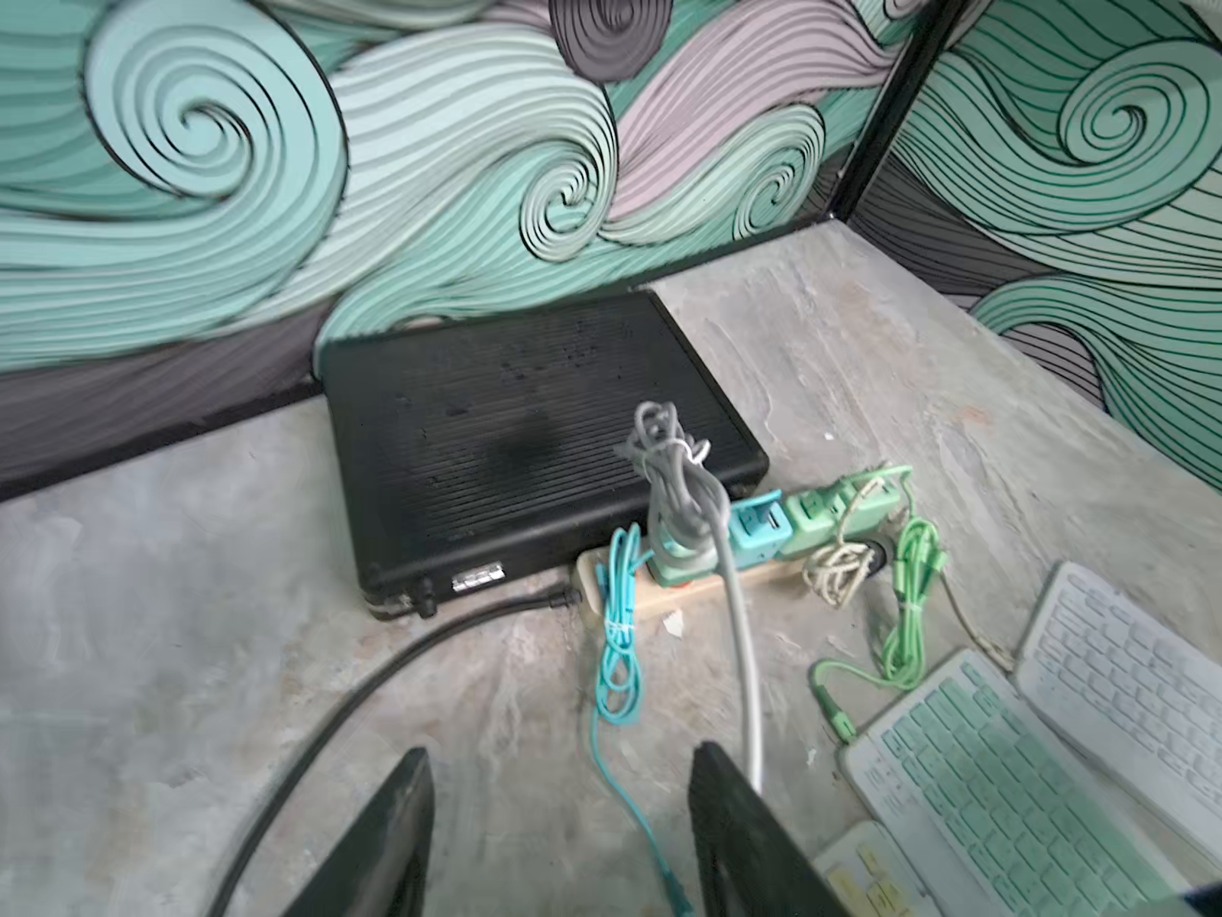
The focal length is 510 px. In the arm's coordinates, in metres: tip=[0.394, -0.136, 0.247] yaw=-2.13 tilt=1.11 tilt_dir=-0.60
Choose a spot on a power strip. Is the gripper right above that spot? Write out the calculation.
Power strip: pixel (696, 590)
Spot straight below the gripper: (525, 839)
Error right in the picture ≈ 0.113 m
Error up in the picture ≈ 0.134 m
Picture right, in the arm's axes = (cos(yaw), sin(yaw)) = (cos(-2.13), sin(-2.13)) = (-0.531, -0.848)
Picture up, in the arm's axes = (-sin(yaw), cos(yaw)) = (0.848, -0.531)
Move = error right × picture right + error up × picture up = 0.113 × (-0.531, -0.848) + 0.134 × (0.848, -0.531) = (0.054, -0.167) m
Target = tip + move = (0.394, -0.136) + (0.054, -0.167) = (0.448, -0.303) m
Length of the move = √(0.054² + (-0.167)²) = 0.176 m
Lined up (within 0.02 m)? 0.176 ≥ 0.02, so no
